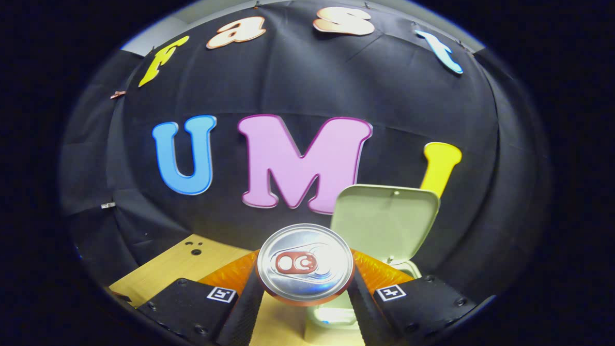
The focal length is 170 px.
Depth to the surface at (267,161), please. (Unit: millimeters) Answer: Roughly 445 millimeters
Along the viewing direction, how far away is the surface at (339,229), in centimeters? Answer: Roughly 26.9 centimeters
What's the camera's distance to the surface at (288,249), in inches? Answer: Roughly 3.2 inches
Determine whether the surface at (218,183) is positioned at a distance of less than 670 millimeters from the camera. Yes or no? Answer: Yes
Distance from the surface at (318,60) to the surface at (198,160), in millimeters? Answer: Roughly 489 millimeters
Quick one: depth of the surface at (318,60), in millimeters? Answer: Roughly 355 millimeters
